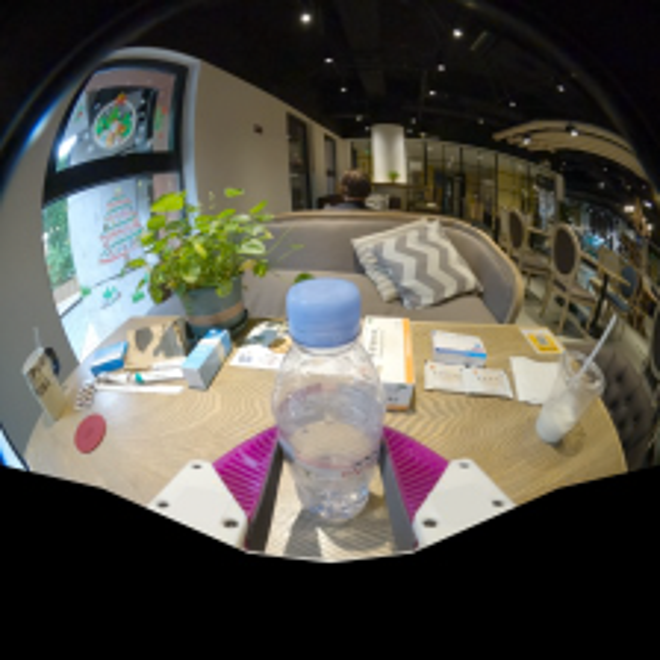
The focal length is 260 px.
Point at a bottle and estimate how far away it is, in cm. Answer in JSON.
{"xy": [328, 408], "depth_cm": 10.7}
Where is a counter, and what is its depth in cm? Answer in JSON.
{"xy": [163, 428], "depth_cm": 28.2}
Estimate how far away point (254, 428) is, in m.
0.296
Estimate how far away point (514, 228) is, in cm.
201.6
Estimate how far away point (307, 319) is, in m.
0.103
